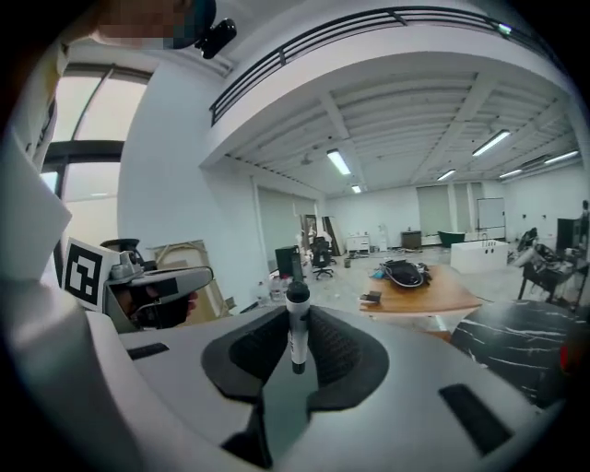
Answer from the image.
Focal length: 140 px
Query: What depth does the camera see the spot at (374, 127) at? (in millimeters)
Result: roughly 1794 millimeters
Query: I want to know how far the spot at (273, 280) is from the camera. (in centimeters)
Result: roughly 292.2 centimeters
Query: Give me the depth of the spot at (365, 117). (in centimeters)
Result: roughly 157.7 centimeters
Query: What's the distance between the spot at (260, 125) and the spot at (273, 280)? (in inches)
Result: roughly 108.0 inches
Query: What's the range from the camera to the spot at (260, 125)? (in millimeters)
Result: roughly 1355 millimeters
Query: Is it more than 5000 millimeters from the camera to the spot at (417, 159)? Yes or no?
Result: no
